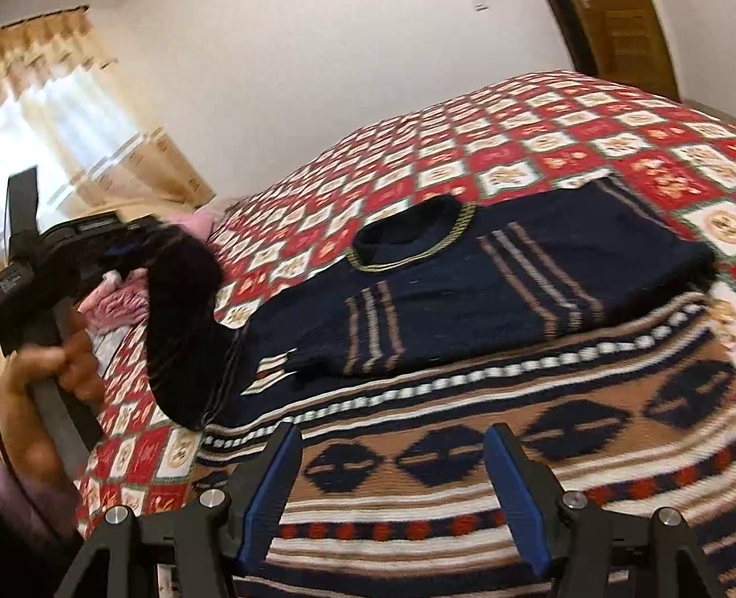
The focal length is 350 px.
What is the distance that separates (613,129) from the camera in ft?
1.38

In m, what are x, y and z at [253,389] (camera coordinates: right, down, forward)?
(-0.126, 0.096, 0.359)

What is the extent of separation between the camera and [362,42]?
1752 mm

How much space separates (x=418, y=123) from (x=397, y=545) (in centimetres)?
115.9

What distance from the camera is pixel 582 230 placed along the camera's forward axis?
0.902 ft

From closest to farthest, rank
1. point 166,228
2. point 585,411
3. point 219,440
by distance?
point 585,411, point 166,228, point 219,440

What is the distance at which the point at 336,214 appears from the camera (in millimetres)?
703

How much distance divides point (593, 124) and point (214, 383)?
701 mm

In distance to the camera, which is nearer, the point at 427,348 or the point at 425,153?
the point at 427,348

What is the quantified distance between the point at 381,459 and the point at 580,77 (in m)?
1.14

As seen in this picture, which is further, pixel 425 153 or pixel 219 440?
pixel 425 153

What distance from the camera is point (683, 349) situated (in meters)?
0.15

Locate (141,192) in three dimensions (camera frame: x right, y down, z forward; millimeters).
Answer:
(-1226, -606, 1552)

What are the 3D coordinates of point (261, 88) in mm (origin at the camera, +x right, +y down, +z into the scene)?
(-704, -1387, 1910)

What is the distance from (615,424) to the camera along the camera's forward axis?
14.9 cm

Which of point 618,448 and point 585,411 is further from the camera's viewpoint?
point 585,411

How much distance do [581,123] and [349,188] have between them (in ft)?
1.67

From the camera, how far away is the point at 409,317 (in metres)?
0.30

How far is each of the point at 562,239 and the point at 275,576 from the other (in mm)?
363

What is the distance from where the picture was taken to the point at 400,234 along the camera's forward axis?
16.94 inches

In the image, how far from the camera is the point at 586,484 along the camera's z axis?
0.450 feet

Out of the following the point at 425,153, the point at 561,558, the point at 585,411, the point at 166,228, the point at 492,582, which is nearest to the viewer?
the point at 561,558

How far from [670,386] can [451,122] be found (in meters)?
0.91
